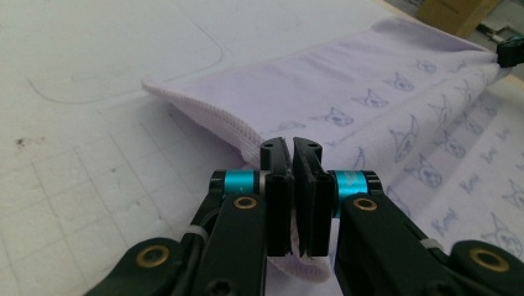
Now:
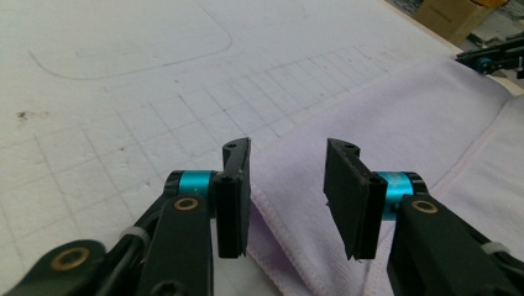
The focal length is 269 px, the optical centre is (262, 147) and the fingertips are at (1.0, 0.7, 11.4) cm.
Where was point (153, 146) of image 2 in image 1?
[144, 165]
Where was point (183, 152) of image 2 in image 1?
[172, 170]
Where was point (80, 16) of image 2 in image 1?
[76, 40]
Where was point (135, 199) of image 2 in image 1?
[125, 219]
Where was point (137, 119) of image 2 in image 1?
[129, 139]
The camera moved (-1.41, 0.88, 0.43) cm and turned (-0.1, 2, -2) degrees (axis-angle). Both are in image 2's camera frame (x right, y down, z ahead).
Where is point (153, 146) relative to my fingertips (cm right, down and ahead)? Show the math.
Match in image 1: (144, 165)
Lens distortion: small
Corrected for the turn = (144, 165) rotated by (0.1, -2, 2) degrees = (132, 160)
Shift in x = 132 - 153 = -21 px
Pixels from centre = 132 - 262 = -130 px
Depth = (focal length · move right - pixels from centre · move ahead) / shift = (269 · (-1.41) - (-130) · 0.43) / (-21) = (-379.29 - (-55.9)) / (-21) = -323.39 / (-21) = 15.4 cm
Right of the camera = (x - centre x) · depth / focal length = (153 - 262) · 15.4 / 269 = -6.2 cm
Down from the camera = (y - centre y) · depth / focal length = (146 - 147) · 15.4 / 269 = -0.1 cm
Offset = (right, down, depth) - fingertips = (-6.2, -0.1, 15.4) - (1.0, 0.7, 11.4) = (-7.2, -0.8, 4.0) cm
Is that point where the fingertips would close? no
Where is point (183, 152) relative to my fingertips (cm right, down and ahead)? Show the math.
Match in image 1: (172, 170)
Lens distortion: small
Corrected for the turn = (172, 170) rotated by (0.1, -2, 2) degrees = (161, 166)
Shift in x = 161 - 183 = -22 px
Pixels from centre = 161 - 262 = -101 px
Depth = (focal length · move right - pixels from centre · move ahead) / shift = (269 · (-1.41) - (-101) · 0.43) / (-22) = (-379.29 - (-43.43)) / (-22) = -335.86 / (-22) = 15.3 cm
Right of the camera = (x - centre x) · depth / focal length = (183 - 262) · 15.3 / 269 = -4.5 cm
Down from the camera = (y - centre y) · depth / focal length = (152 - 147) · 15.3 / 269 = 0.3 cm
Offset = (right, down, depth) - fingertips = (-4.5, 0.3, 15.3) - (1.0, 0.7, 11.4) = (-5.5, -0.4, 3.9) cm
Is that point where the fingertips would close? no
